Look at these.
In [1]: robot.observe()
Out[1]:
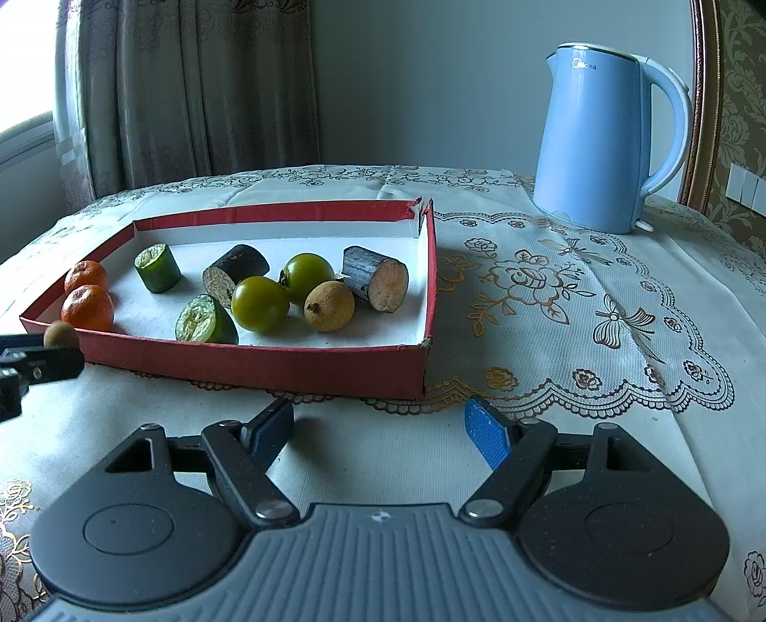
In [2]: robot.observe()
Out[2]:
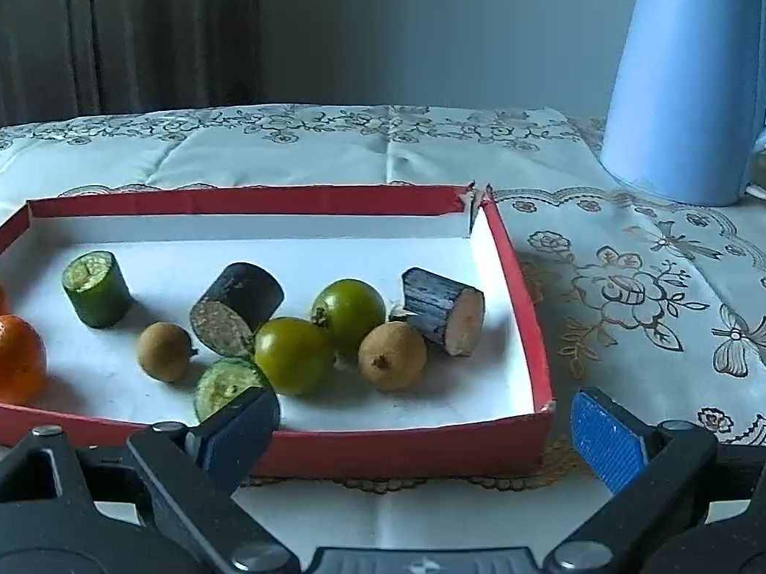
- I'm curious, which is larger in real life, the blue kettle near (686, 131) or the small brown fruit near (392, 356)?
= blue kettle
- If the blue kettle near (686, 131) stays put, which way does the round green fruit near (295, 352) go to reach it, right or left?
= right
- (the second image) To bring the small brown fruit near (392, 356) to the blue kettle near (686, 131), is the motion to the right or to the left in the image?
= right
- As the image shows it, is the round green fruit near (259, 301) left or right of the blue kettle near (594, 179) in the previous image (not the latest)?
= left
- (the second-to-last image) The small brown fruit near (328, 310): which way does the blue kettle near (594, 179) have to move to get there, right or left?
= left
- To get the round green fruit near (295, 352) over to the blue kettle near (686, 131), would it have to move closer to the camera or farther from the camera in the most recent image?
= farther
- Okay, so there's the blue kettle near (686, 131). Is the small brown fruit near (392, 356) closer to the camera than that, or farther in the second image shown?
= closer
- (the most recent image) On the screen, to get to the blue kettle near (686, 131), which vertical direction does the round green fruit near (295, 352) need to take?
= up
